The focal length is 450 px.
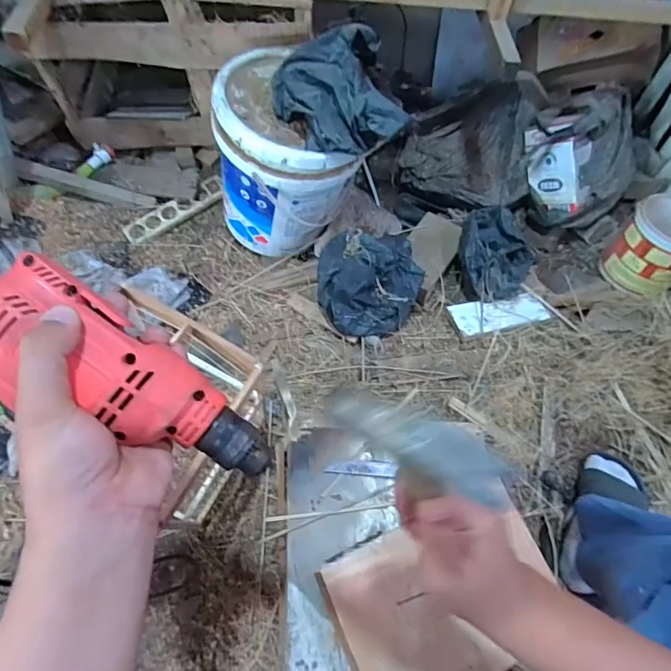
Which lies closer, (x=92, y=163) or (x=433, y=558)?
(x=433, y=558)

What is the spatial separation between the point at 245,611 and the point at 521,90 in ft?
4.18

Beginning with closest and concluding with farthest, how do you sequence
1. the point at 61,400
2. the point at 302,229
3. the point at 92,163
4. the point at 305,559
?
the point at 61,400, the point at 305,559, the point at 302,229, the point at 92,163

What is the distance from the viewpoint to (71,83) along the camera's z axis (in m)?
1.08

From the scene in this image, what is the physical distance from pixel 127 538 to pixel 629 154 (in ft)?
4.57

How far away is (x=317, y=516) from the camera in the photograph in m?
0.59

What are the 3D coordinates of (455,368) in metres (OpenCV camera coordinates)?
(0.254, 0.070, 0.955)

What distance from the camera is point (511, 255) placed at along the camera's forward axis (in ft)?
3.46

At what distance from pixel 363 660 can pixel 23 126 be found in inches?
56.34

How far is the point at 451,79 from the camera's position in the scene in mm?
1407

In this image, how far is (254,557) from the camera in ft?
2.41

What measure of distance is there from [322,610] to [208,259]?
2.585 ft

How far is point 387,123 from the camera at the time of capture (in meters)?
0.77

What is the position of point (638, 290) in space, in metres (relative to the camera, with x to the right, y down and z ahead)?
(0.706, -0.104, 1.049)

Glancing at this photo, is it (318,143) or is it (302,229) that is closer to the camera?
(318,143)

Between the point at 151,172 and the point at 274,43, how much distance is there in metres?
0.46

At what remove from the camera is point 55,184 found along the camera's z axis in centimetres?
108.3

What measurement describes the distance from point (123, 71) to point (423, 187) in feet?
2.91

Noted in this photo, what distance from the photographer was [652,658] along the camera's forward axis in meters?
0.29

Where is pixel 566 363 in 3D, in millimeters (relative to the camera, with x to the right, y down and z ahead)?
(496, 60, 966)

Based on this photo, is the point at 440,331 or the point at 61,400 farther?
the point at 440,331

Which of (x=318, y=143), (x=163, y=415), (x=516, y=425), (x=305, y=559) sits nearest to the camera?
(x=163, y=415)

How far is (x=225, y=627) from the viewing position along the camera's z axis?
2.298 feet
